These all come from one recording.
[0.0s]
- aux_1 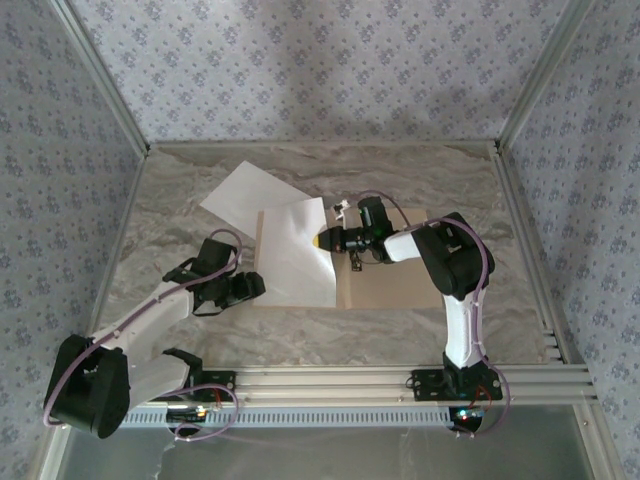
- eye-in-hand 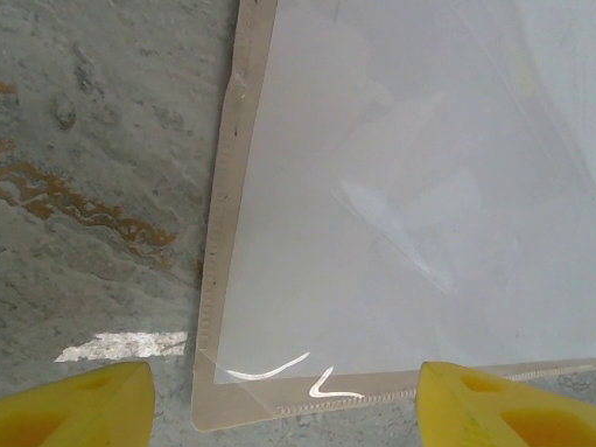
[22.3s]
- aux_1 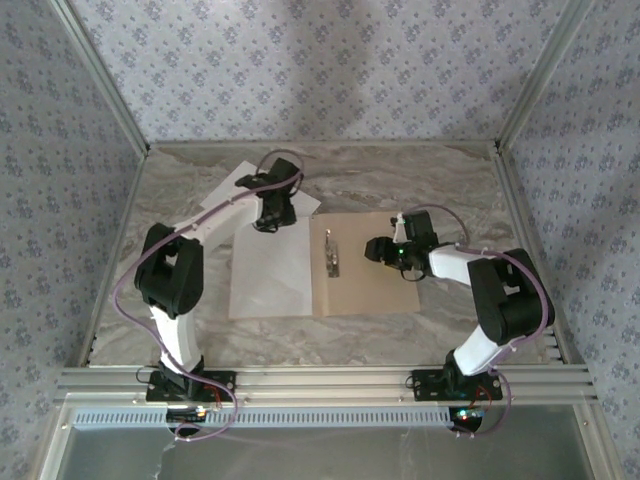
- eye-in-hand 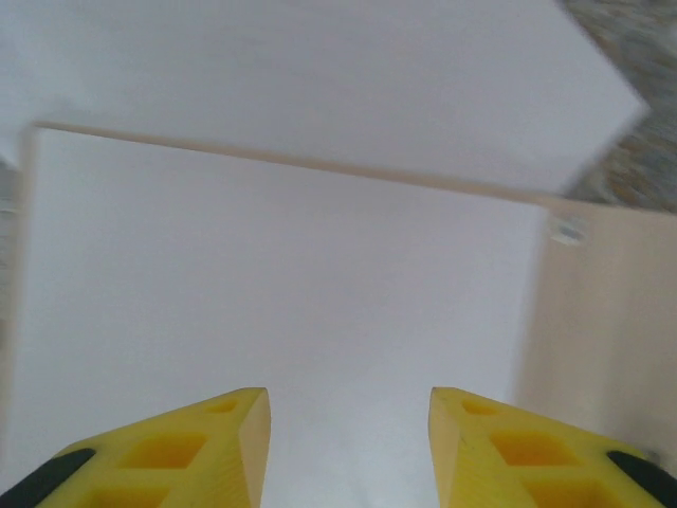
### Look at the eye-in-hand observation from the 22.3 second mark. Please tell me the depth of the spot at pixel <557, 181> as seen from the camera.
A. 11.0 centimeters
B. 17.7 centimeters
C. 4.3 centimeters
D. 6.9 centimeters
B

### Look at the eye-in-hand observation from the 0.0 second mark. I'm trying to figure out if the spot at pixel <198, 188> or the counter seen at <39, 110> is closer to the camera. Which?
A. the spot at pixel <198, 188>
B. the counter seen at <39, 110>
B

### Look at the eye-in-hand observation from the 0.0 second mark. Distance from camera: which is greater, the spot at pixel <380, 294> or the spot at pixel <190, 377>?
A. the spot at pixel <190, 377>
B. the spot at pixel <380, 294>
B

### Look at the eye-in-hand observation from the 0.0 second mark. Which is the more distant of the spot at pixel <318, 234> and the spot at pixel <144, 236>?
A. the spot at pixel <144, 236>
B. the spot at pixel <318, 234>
B

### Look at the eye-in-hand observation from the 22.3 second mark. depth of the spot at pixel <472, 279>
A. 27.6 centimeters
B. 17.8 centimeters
B

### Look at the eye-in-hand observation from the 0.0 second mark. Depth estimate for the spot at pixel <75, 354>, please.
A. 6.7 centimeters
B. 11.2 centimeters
B

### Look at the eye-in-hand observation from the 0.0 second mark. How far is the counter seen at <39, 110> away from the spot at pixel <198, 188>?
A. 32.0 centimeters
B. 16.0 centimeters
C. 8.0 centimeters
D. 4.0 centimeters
D

